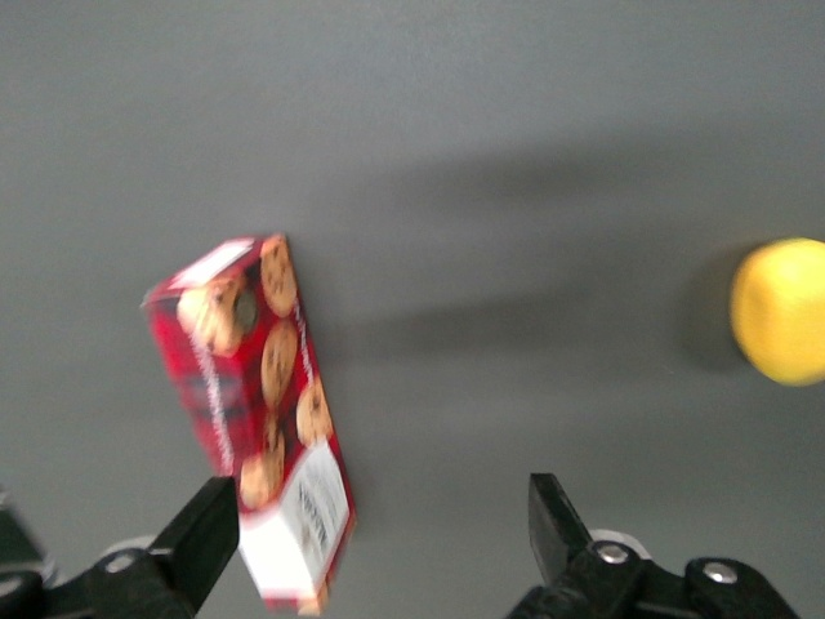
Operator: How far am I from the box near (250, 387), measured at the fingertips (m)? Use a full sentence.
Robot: The gap from the gripper tips to the box near (250, 387) is around 0.132 m.
